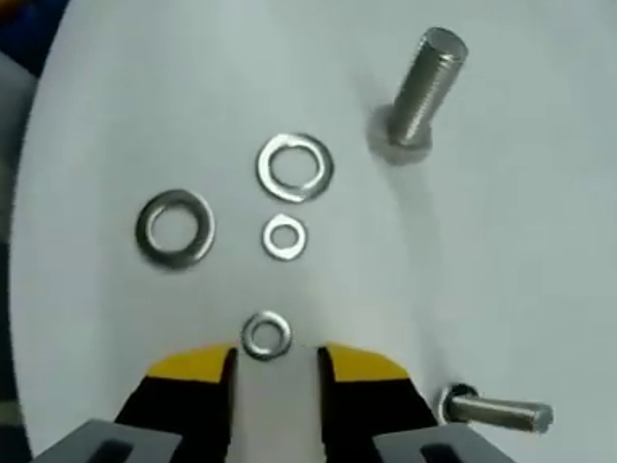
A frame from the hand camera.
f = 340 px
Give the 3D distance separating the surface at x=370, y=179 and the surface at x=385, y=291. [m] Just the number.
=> 0.052
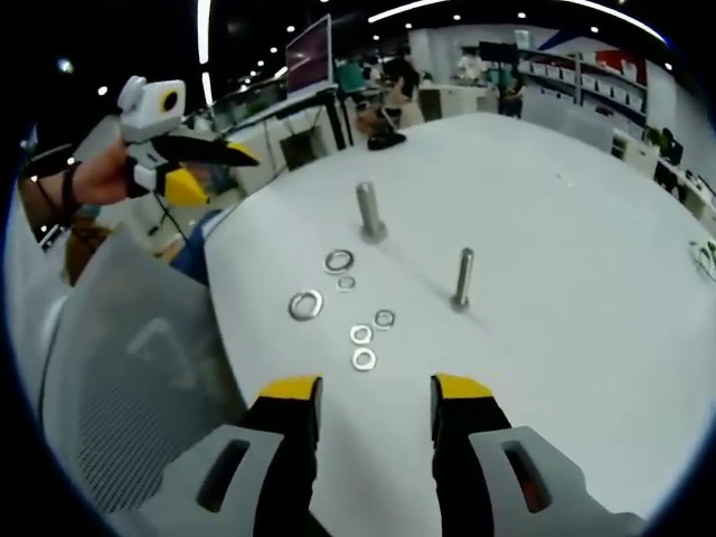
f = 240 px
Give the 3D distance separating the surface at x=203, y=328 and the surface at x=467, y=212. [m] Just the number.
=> 0.378
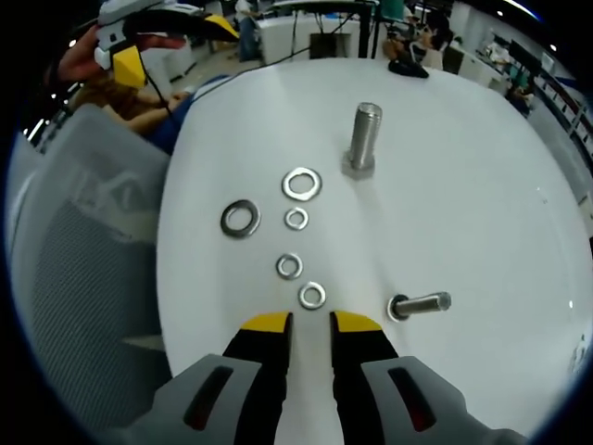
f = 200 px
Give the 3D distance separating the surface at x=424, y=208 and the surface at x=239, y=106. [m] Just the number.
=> 0.280
